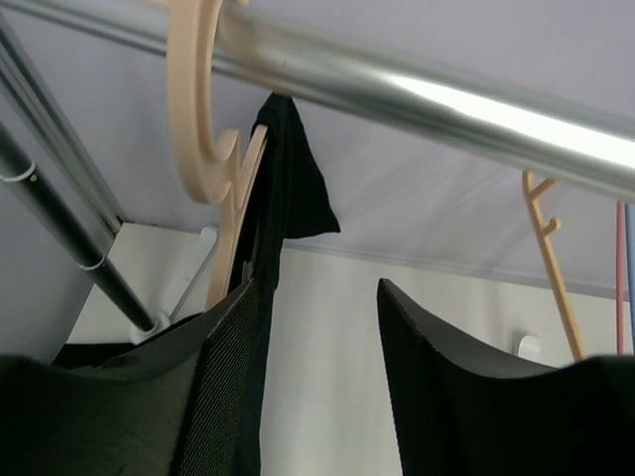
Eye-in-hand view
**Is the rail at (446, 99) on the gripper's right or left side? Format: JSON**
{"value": "right"}

